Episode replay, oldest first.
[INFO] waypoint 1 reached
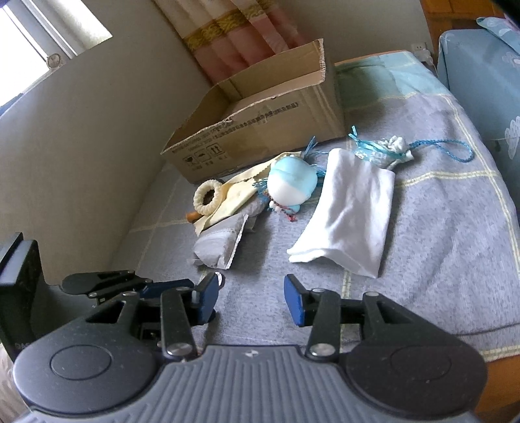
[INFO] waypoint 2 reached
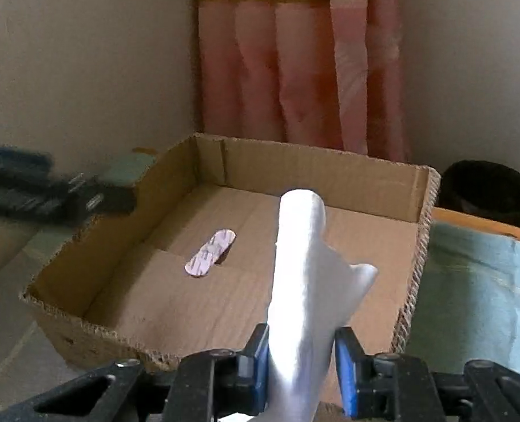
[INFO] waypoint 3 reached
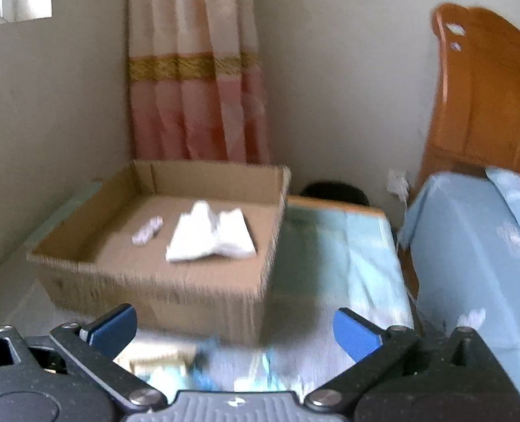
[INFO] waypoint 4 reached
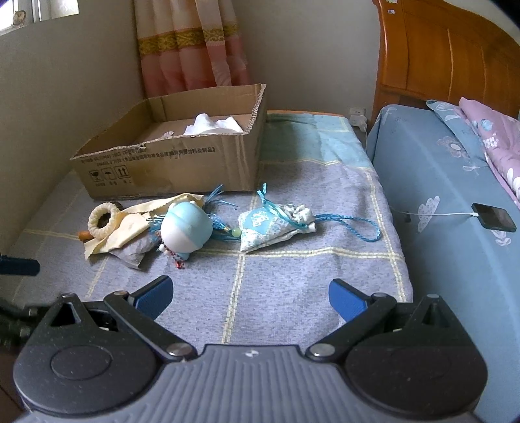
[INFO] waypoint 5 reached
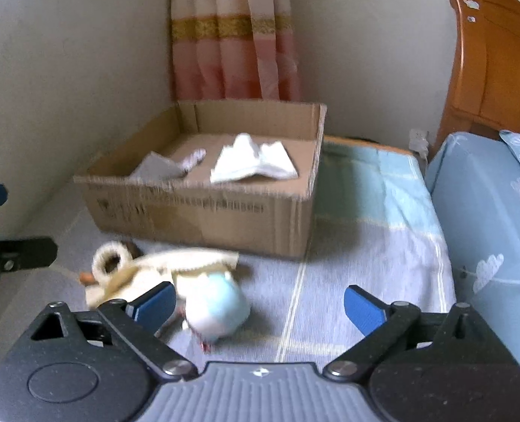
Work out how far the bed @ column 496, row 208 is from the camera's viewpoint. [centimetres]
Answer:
51.2 cm
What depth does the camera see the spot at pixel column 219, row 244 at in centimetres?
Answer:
27.2 cm
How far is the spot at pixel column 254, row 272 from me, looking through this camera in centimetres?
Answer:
26.0 cm
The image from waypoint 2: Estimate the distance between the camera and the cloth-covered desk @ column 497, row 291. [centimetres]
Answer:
32.5 cm
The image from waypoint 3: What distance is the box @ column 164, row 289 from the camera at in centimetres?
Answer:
23.9 cm
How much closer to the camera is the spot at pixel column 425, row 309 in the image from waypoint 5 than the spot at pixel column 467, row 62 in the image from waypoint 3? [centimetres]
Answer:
54.4 cm
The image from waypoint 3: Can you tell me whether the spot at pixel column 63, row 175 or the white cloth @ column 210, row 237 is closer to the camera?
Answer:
the white cloth @ column 210, row 237
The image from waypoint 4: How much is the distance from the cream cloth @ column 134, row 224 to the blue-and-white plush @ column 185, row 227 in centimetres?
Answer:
7.1 cm
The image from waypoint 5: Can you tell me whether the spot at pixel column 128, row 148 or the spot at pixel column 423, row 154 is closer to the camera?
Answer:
the spot at pixel column 128, row 148
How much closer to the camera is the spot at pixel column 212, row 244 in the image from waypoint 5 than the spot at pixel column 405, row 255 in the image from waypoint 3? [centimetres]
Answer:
77.4 cm
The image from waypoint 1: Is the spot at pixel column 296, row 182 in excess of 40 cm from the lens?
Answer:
no
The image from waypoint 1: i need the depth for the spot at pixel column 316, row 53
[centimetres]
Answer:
36.7 cm
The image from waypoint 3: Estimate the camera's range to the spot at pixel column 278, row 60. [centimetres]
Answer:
100.2 cm
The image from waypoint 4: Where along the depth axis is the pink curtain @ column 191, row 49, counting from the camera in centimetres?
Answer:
60.4 cm
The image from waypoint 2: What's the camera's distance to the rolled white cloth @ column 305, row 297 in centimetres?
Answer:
12.6 cm
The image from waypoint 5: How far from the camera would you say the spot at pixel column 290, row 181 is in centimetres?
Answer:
33.5 cm
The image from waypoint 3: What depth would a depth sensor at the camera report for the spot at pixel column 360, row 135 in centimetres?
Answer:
110.4 cm
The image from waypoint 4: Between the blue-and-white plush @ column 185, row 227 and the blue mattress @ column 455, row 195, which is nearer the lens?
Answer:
the blue-and-white plush
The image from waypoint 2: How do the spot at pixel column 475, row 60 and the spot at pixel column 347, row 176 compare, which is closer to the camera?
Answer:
the spot at pixel column 347, row 176
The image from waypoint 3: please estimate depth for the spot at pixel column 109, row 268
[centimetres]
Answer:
33.4 cm
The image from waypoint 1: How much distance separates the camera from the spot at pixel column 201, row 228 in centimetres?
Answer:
29.7 cm
